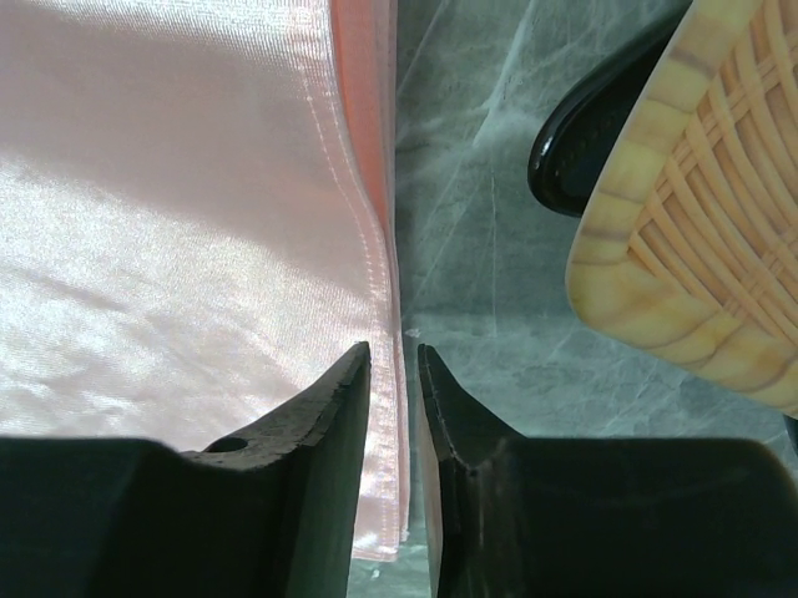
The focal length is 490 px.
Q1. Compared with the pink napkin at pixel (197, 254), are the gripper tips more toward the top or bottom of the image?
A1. bottom

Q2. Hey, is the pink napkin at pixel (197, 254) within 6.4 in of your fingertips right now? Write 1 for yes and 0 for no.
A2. 1

